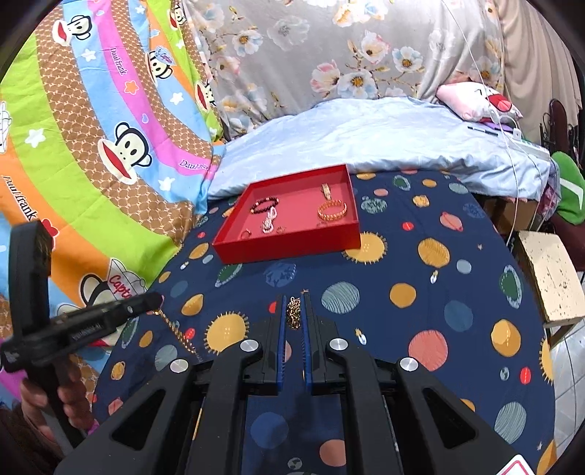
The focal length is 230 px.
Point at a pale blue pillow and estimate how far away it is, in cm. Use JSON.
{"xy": [366, 139], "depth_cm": 63.3}
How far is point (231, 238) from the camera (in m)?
0.43
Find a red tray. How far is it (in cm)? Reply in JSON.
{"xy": [289, 249], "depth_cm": 35.2}
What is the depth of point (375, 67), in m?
0.86
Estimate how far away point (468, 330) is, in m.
0.19
